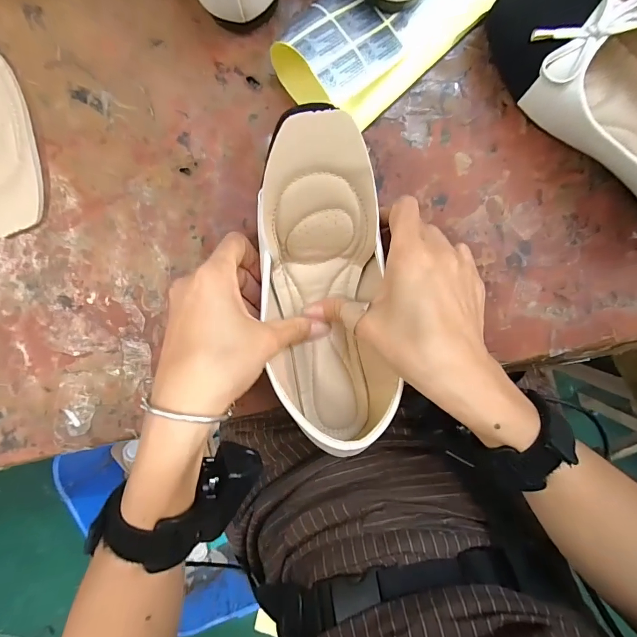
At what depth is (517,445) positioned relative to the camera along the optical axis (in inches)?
8.35

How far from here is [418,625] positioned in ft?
0.79

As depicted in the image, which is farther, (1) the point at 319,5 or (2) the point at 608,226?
(2) the point at 608,226

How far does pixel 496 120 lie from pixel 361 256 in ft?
0.49

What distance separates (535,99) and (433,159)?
74 mm

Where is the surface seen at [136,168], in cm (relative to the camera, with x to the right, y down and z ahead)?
(-13.3, -11.0, 27.1)

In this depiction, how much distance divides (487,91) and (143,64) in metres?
0.25

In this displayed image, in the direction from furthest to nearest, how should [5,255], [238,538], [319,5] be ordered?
[238,538], [5,255], [319,5]

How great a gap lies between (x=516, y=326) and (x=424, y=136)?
167mm

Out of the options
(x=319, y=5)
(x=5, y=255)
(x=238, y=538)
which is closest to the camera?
(x=319, y=5)

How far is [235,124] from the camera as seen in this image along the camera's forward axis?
270 mm

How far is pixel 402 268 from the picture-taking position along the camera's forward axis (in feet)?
0.73

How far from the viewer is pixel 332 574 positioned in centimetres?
29.3

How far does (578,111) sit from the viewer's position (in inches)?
9.64

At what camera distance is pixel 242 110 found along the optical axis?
0.27m

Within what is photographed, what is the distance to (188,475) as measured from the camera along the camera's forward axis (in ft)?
0.71

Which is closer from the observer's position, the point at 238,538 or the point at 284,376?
the point at 284,376

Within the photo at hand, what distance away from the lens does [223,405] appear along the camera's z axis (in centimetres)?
20.8

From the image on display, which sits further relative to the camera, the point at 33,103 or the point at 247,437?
the point at 247,437

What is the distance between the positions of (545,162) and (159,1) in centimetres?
30.3

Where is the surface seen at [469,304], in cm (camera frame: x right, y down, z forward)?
(9.3, -0.9, 23.0)

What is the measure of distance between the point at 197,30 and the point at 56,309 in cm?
22.6

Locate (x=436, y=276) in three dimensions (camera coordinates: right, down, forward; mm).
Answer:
(71, -25, 222)
